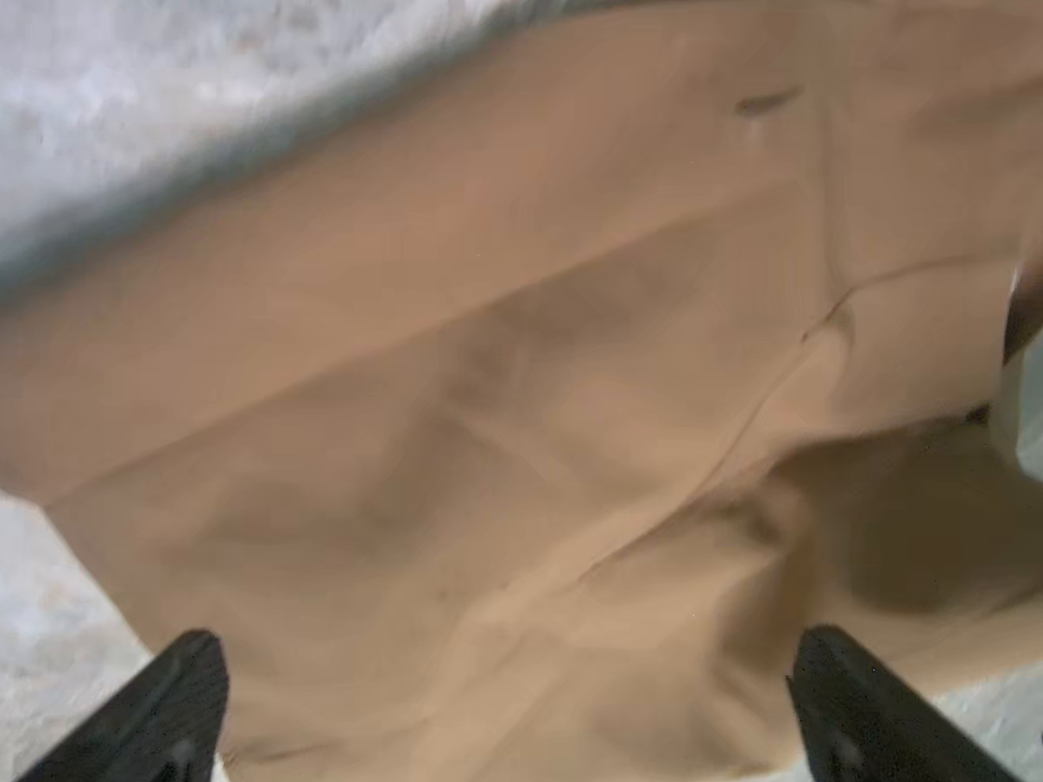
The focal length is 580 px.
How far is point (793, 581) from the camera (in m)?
0.252
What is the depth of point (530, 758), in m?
0.272
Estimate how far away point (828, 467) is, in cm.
26.2
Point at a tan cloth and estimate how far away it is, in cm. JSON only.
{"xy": [499, 414], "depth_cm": 21.0}
